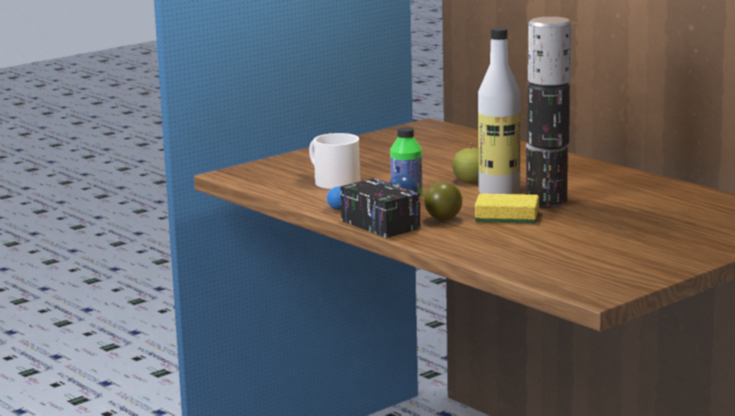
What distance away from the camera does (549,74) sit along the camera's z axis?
2.80 meters

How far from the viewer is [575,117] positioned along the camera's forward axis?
3264 millimetres

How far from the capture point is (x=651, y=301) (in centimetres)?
246.1

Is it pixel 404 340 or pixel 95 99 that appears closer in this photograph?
pixel 404 340

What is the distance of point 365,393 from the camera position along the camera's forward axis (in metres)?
3.66

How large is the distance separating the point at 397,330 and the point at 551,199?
2.970 ft

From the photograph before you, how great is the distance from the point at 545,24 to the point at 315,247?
900 millimetres

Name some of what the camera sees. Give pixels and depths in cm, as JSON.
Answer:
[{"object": "can", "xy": [548, 116], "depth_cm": 281.9}, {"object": "bottle", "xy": [406, 156], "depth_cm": 293.2}]

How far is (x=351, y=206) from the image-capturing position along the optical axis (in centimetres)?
280.6

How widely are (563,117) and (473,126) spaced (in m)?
0.68

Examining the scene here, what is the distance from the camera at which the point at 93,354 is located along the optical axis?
4080 millimetres

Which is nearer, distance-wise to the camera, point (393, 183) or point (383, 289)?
point (393, 183)

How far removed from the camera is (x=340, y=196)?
2.88 metres

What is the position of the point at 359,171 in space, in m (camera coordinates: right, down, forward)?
(-0.015, -0.069, 3.054)

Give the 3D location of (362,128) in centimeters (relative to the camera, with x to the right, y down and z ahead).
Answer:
(-1.0, -17.0, 349.1)

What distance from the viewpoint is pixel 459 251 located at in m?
2.67

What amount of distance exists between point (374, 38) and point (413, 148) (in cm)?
58.4

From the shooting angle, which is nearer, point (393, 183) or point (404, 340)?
point (393, 183)
